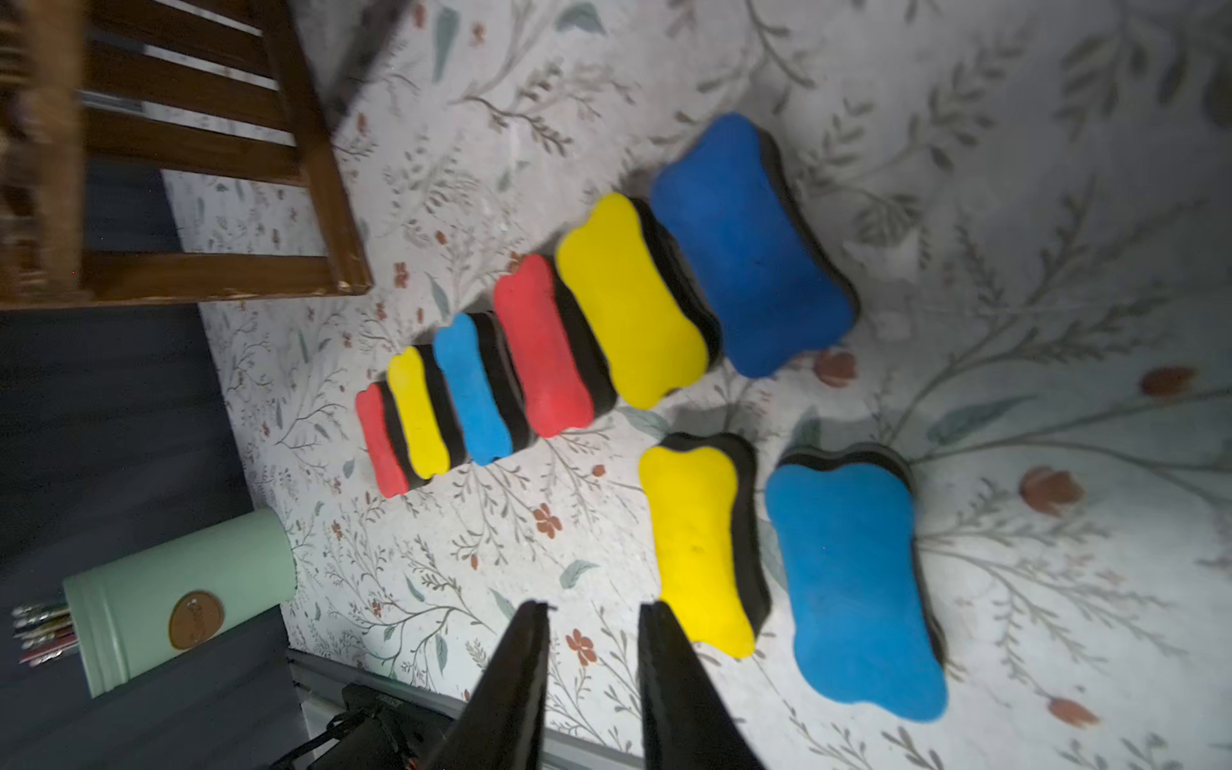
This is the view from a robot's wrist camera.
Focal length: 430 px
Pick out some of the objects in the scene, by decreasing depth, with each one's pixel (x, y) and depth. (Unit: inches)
1. light green cylindrical container: [131, 615]; 15.3 in
2. yellow whiteboard eraser: [432, 432]; 9.7 in
3. yellow whiteboard eraser: [652, 341]; 6.0 in
4. yellow whiteboard eraser: [699, 491]; 5.9 in

